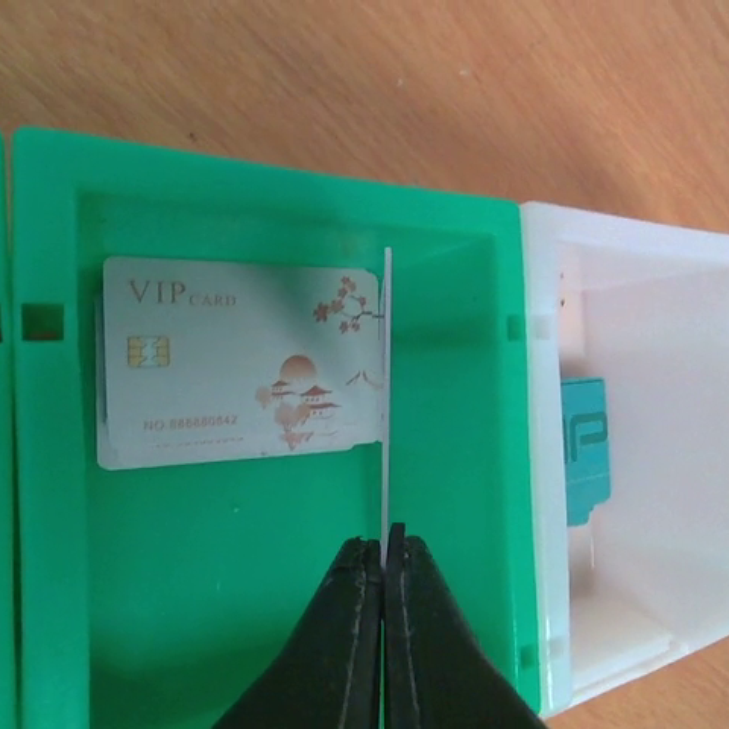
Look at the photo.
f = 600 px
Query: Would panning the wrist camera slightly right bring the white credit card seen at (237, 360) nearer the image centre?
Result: No
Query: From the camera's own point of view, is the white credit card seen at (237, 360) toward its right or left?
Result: Left
